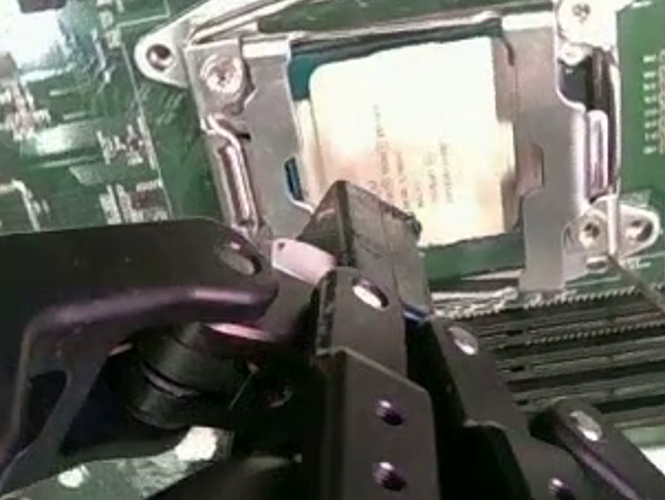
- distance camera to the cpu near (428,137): 178 millimetres
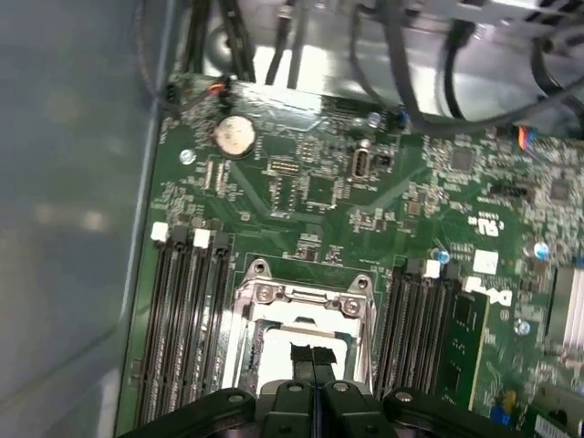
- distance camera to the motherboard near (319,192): 195 millimetres
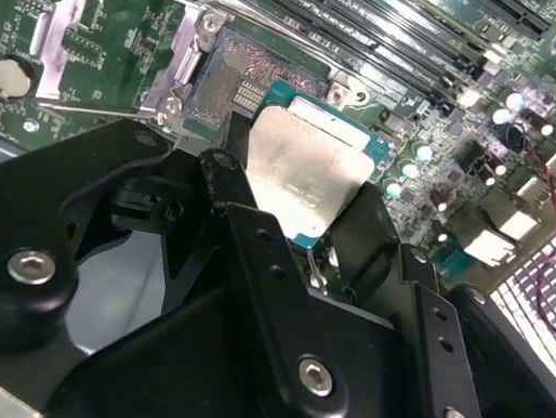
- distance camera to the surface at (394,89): 217 millimetres
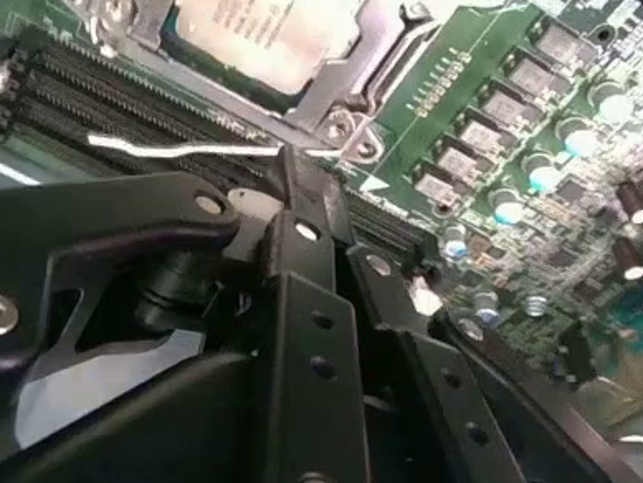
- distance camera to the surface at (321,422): 75 millimetres
